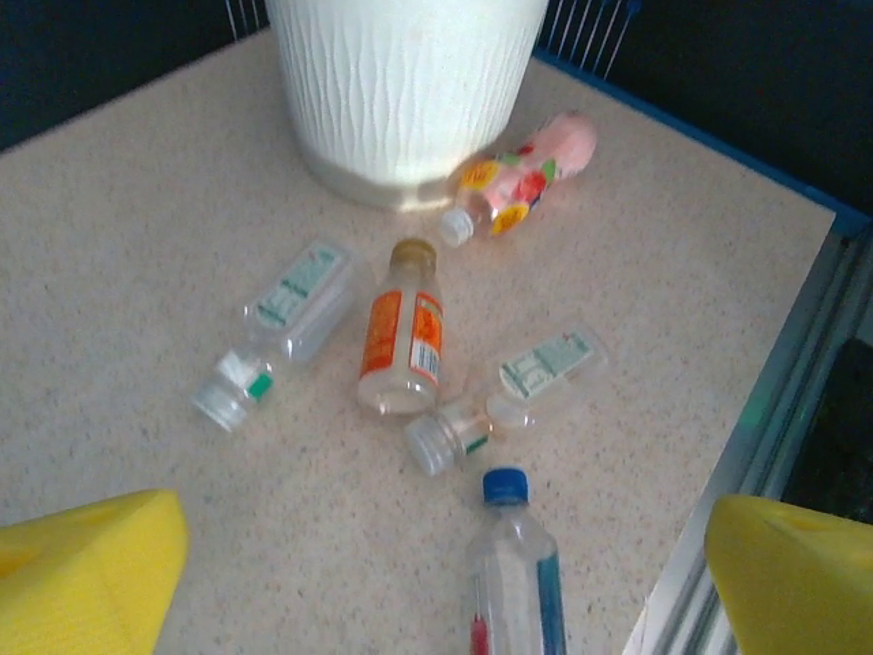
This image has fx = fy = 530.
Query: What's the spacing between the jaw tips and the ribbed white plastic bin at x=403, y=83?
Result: About 394 mm from the ribbed white plastic bin at x=403, y=83.
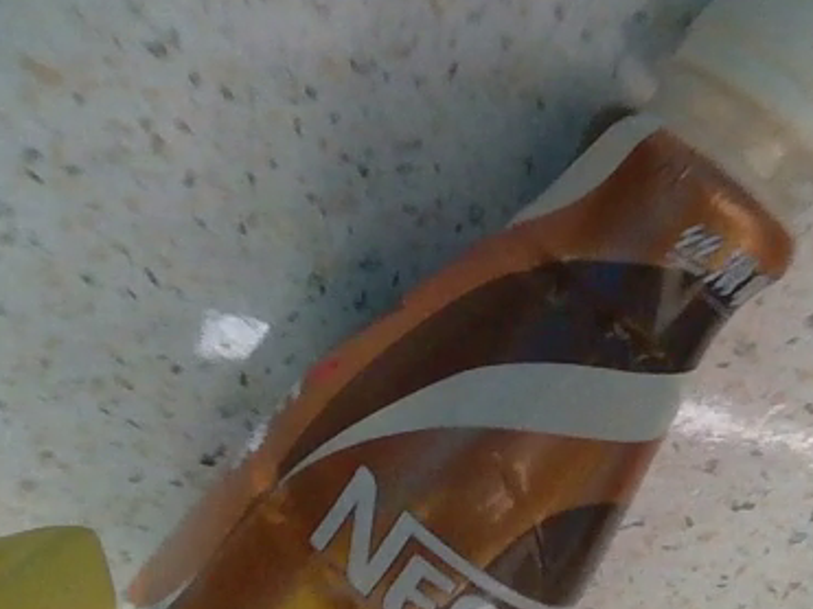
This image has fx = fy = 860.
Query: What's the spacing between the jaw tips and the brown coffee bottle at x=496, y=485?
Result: About 19 mm from the brown coffee bottle.
